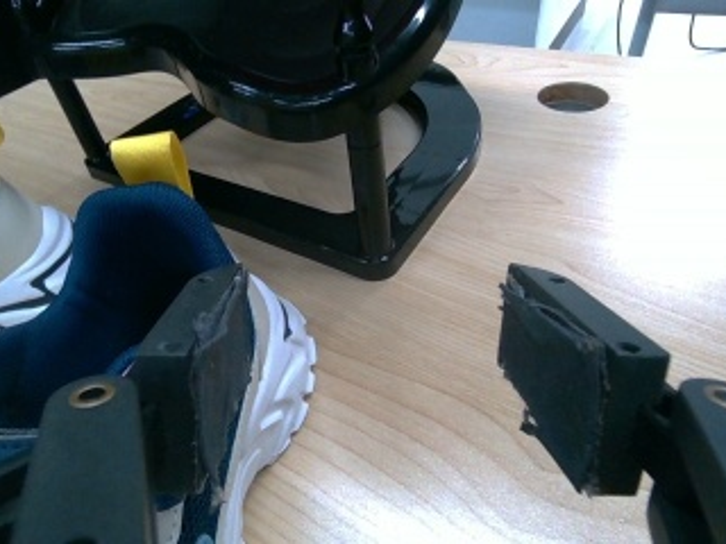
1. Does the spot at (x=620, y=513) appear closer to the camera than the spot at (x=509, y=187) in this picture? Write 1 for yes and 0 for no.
1
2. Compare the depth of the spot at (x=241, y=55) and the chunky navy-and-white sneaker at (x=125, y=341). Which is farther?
The spot at (x=241, y=55)
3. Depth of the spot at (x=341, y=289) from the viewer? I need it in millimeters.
About 261mm
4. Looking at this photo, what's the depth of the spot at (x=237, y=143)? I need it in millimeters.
About 382mm
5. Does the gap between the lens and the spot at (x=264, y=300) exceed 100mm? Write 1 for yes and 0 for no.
1
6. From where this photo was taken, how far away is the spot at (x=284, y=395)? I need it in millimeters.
About 191mm
